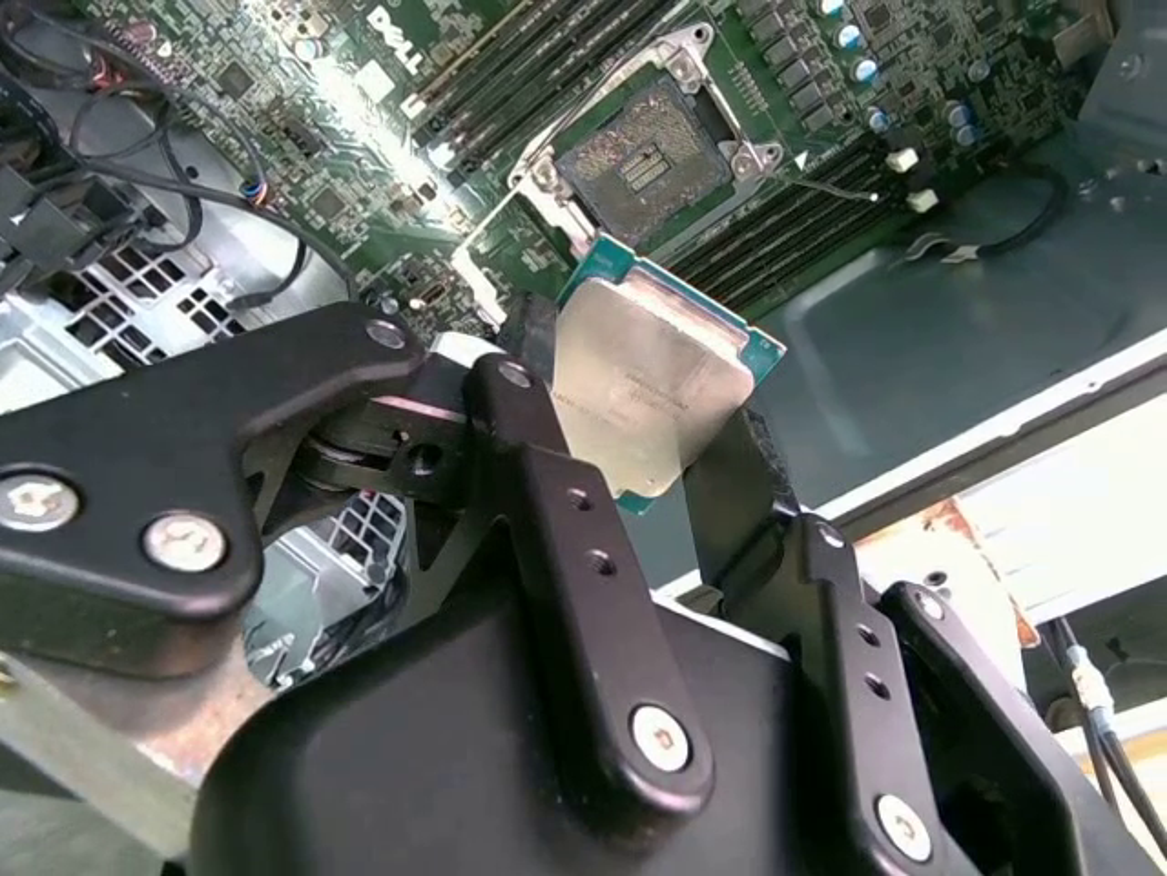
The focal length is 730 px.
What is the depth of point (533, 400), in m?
0.105
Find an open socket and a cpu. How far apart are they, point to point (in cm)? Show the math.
Open socket: at (642, 163), depth ~ 30.7 cm
Cpu: at (648, 391), depth ~ 15.0 cm
Offset in the image plane ~ 10.7 cm
Depth offset = 30.7 - 15.0 = 15.7 cm
Total distance = sqrt(offset in the image plane**2 + depth offset**2) = sqrt(10.7**2 + 15.7**2) = 19.0 cm
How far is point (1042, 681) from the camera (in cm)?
51.1
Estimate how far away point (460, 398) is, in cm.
10.9
